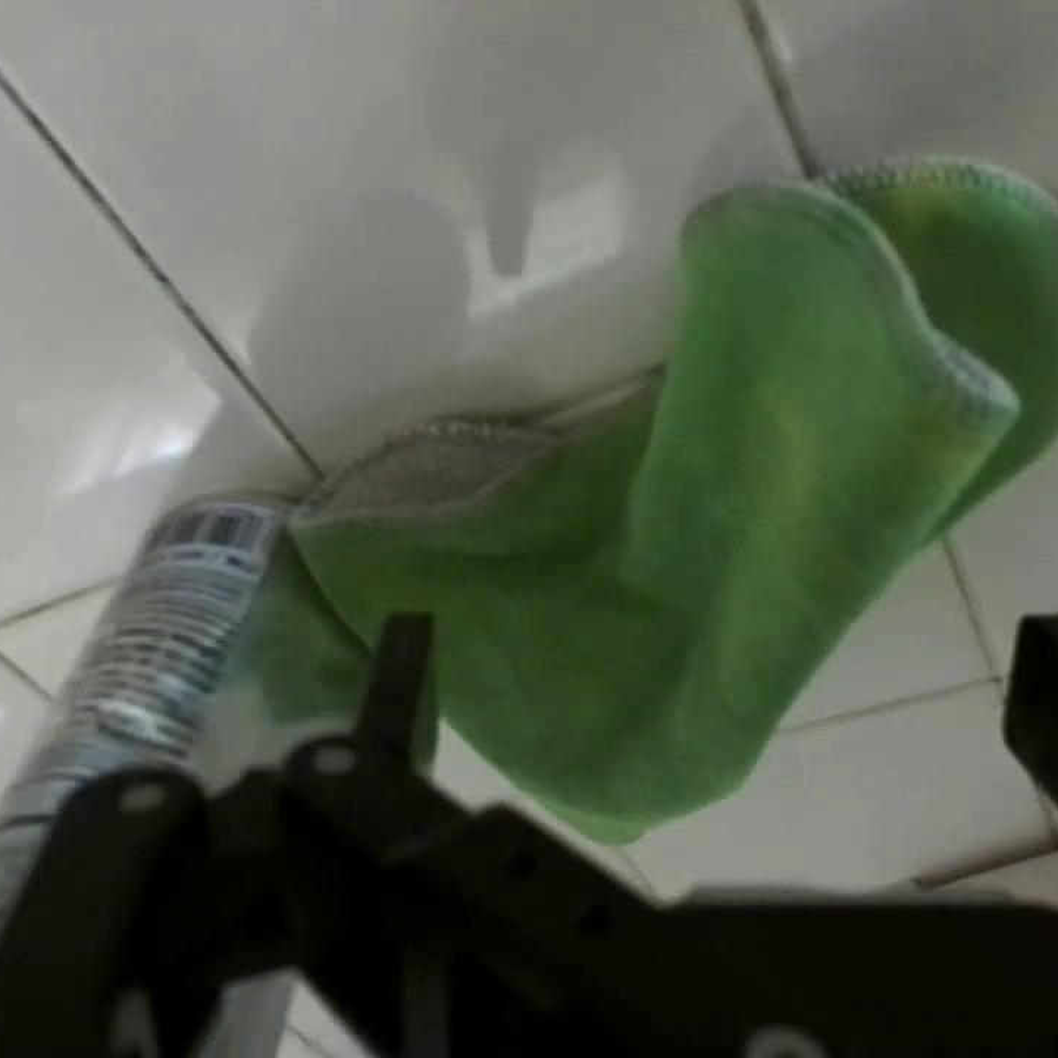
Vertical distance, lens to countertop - 0.175 m
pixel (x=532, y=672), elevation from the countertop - 0.043 m
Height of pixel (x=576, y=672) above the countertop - 0.045 m
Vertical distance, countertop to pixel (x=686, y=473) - 0.038 m
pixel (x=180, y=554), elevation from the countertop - 0.017 m
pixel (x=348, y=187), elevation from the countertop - 0.000 m
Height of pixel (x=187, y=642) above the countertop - 0.041 m
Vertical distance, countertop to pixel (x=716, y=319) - 0.030 m
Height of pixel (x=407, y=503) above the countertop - 0.016 m
